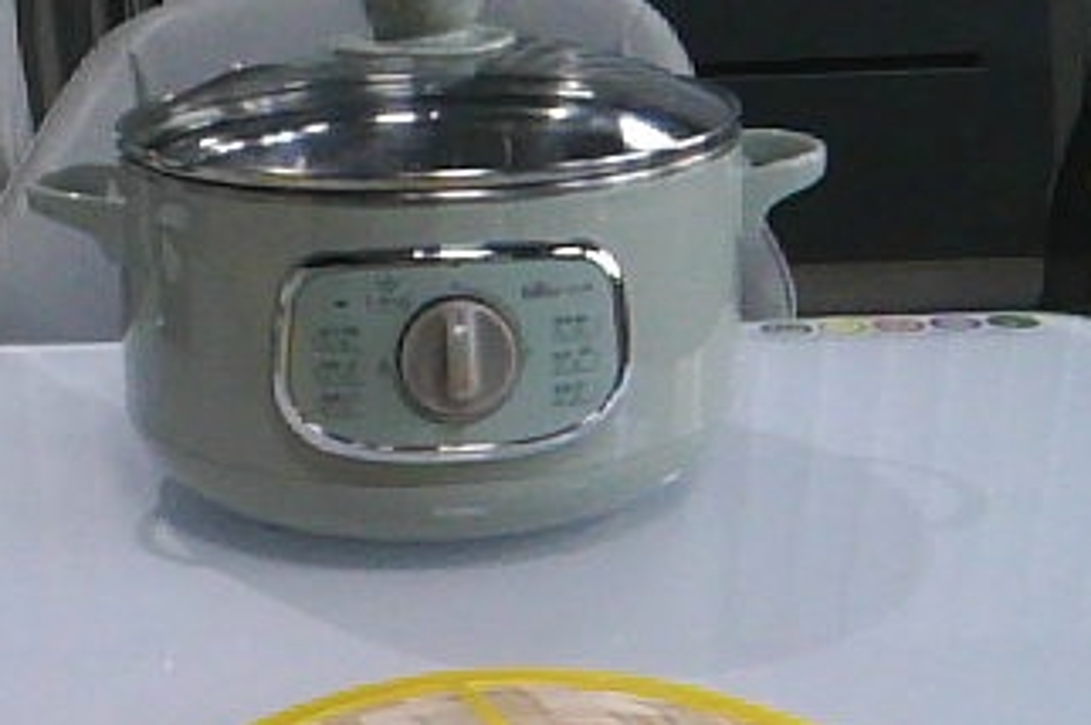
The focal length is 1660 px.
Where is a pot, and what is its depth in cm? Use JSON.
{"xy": [428, 259], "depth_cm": 54.8}
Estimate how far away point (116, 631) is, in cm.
57.6
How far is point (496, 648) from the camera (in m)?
0.555
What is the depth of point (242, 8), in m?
1.018
